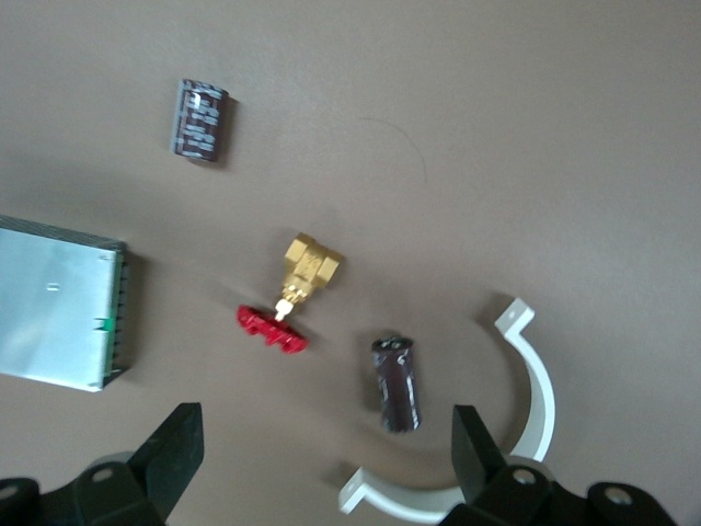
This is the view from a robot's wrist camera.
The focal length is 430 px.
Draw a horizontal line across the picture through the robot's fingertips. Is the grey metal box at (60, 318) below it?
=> No
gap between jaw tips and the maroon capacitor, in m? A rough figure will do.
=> Approximately 0.13 metres
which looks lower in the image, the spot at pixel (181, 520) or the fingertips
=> The spot at pixel (181, 520)
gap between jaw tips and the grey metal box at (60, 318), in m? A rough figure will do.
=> Approximately 0.21 metres
